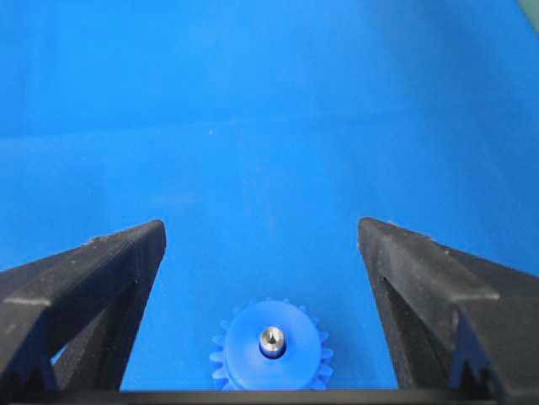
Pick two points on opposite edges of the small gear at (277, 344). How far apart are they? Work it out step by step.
Physical size ≈ 5.5 cm
Endpoints: (215, 344), (324, 344)
Size in the image = 324 − 215 = 109 px
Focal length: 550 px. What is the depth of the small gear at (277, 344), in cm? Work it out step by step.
Distance = focal length × physical size ÷ size in the image = 550 × 5.5 ÷ 109 = 27.8 cm
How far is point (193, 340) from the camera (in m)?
0.31
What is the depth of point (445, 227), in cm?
35.5
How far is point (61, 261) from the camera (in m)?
0.10
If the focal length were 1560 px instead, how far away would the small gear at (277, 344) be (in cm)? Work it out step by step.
Distance = focal length × physical size ÷ size in the image = 1560 × 5.5 ÷ 109 = 78.7 cm
